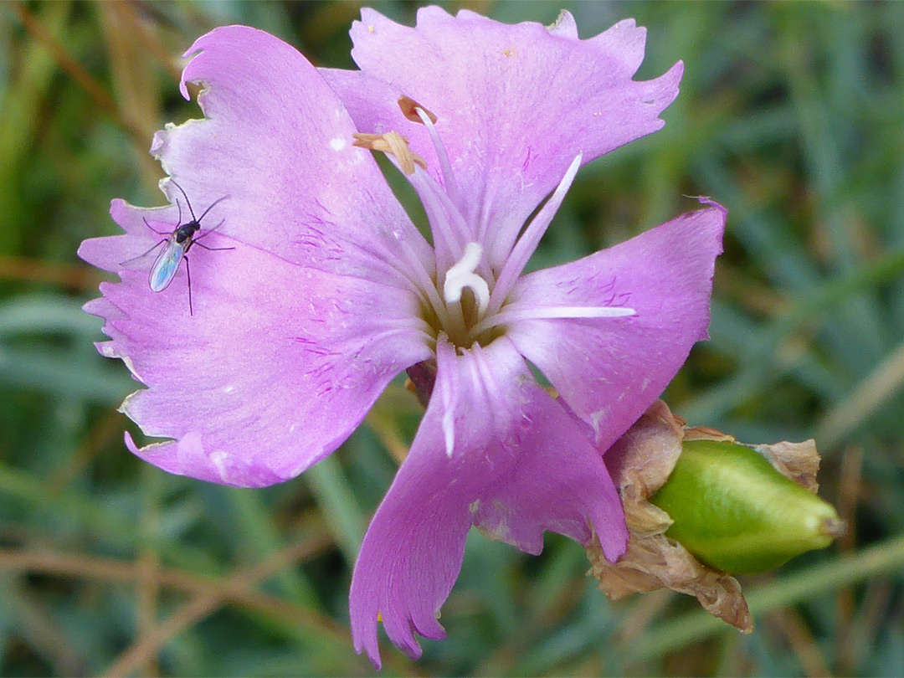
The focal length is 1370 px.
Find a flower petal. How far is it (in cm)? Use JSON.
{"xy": [503, 104], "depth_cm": 5.6}
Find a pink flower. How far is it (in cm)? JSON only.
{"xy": [409, 292], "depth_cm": 5.5}
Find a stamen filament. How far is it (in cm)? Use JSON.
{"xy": [548, 315], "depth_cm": 5.1}
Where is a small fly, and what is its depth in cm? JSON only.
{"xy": [177, 248], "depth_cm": 5.1}
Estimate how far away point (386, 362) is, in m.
0.05
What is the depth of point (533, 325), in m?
0.05
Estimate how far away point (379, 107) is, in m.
0.06
